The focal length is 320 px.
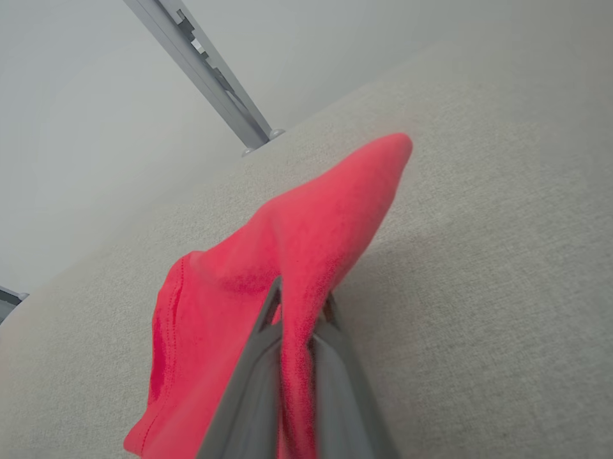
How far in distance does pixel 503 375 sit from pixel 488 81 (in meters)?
0.22

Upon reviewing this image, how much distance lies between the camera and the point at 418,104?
28.0 cm

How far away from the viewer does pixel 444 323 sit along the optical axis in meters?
0.17

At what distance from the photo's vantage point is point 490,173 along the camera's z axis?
204mm

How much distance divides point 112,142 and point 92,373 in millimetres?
525

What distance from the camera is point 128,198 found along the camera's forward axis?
29.83 inches

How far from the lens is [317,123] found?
35.7cm

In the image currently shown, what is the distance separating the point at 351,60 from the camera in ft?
1.90

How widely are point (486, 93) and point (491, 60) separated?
0.04 metres

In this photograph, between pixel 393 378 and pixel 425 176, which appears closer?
pixel 393 378

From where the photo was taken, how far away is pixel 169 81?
0.57m

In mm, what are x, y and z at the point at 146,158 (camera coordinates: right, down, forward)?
(-355, -158, 683)

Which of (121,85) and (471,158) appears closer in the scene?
(471,158)

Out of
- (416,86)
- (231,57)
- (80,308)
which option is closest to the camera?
(416,86)

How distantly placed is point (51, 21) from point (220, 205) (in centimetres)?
47.4

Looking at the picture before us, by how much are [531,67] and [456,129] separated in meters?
0.07

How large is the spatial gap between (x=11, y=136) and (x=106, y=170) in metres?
0.19

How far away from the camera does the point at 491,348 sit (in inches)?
5.86

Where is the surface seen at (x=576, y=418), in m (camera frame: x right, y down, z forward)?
(0.103, 0.072, 0.119)

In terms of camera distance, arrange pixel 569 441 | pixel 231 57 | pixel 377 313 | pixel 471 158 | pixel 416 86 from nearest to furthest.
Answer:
pixel 569 441
pixel 377 313
pixel 471 158
pixel 416 86
pixel 231 57

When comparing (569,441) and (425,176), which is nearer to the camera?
(569,441)

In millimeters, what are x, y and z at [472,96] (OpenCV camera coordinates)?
(130, -104, 249)

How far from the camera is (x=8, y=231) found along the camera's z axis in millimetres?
794
